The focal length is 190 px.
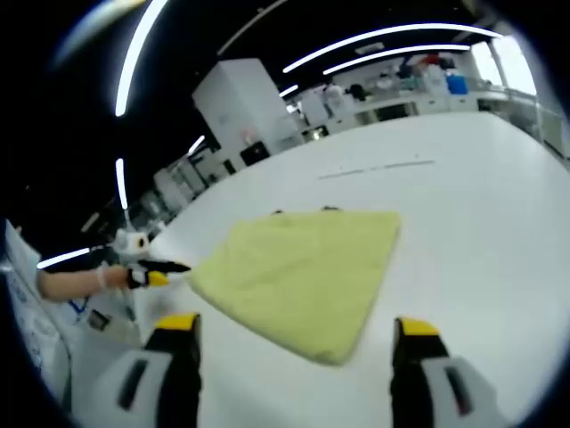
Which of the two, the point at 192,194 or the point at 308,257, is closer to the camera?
the point at 308,257

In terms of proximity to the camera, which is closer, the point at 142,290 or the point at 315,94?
the point at 142,290

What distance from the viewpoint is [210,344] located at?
0.199 meters

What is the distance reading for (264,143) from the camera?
259.4 cm

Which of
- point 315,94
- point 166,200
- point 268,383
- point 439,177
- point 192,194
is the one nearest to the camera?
point 268,383

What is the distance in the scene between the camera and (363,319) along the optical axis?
5.74 inches

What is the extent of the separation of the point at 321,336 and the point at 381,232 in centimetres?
14.5

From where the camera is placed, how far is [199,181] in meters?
5.703

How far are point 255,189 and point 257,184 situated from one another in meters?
0.060

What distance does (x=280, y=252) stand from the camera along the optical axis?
0.288 metres

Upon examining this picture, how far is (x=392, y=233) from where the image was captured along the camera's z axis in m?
0.208

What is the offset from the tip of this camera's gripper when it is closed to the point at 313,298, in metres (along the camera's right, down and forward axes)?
(0.011, 0.018, 0.065)

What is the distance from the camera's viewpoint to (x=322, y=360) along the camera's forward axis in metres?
0.132

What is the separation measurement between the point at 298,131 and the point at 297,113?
292mm

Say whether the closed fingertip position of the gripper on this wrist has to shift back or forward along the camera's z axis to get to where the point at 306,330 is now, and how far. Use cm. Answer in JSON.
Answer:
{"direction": "forward", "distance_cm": 3.6}

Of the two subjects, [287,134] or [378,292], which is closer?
[378,292]

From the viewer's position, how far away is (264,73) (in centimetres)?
249.1

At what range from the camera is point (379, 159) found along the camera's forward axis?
410 millimetres

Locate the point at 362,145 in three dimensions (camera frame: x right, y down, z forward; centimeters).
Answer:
(23.4, -28.7, 55.4)

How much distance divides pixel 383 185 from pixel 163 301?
55.4 centimetres

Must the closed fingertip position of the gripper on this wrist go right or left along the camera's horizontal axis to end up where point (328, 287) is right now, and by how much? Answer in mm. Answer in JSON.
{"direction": "right", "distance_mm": 26}

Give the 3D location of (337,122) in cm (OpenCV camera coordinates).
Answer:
(54.5, -135.7, 201.9)

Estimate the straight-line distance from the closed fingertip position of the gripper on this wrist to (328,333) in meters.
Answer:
0.049

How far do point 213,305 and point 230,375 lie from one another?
5.17 inches

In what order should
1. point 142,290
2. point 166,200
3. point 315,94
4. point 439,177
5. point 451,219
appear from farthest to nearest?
point 166,200 > point 315,94 > point 142,290 > point 439,177 > point 451,219

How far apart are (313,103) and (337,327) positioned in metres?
2.567

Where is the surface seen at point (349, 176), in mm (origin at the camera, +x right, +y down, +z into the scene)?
(131, -128, 411)
